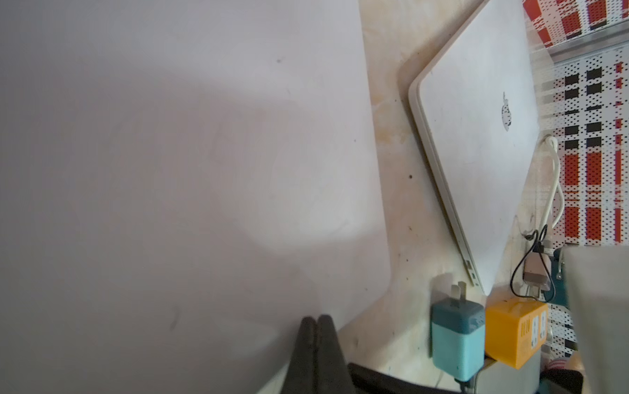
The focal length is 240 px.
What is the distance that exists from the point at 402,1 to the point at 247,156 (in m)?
0.158

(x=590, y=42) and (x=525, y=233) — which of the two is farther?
(x=590, y=42)

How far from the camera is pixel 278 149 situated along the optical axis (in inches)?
3.47

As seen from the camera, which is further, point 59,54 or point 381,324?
point 381,324

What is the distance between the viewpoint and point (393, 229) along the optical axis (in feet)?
0.517

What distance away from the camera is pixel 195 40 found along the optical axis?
7.0 centimetres

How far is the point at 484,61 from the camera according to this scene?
218 millimetres

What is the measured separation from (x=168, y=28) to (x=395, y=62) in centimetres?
13.5

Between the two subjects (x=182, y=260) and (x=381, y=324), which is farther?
(x=381, y=324)

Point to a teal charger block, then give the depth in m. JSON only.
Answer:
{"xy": [457, 340], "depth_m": 0.174}

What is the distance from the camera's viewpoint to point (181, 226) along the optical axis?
0.070 metres

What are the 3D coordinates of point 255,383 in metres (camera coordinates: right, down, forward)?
(-0.021, 0.063, 0.085)

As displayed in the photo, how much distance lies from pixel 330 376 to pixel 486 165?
9.25 inches

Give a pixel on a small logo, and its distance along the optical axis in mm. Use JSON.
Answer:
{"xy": [506, 116], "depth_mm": 259}

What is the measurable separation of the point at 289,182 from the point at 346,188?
31 millimetres

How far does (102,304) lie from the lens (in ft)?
0.196

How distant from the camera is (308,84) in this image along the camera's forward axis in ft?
0.314

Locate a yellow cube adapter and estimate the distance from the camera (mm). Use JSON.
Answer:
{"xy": [517, 327], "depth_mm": 243}

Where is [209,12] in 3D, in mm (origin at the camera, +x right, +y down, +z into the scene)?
(-33, -53, 73)

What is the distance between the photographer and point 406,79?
0.534 feet
